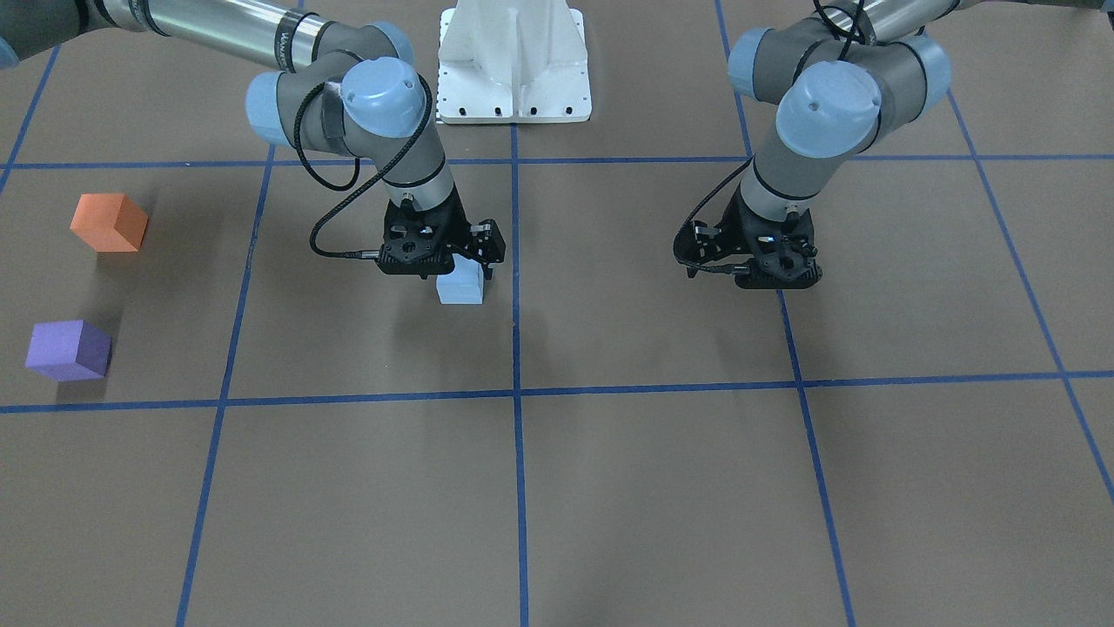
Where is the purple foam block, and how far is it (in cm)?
(58, 351), 76.4 cm
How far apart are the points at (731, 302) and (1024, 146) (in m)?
0.651
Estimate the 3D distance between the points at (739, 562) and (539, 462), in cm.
28.1
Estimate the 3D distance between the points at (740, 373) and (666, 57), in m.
0.621
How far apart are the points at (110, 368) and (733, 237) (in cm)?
83.6
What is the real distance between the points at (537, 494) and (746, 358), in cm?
35.9
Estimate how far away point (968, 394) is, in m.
0.868
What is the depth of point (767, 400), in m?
0.848
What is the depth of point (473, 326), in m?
0.872
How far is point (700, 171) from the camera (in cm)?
101.0
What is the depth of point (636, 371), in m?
0.855
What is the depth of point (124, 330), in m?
0.845
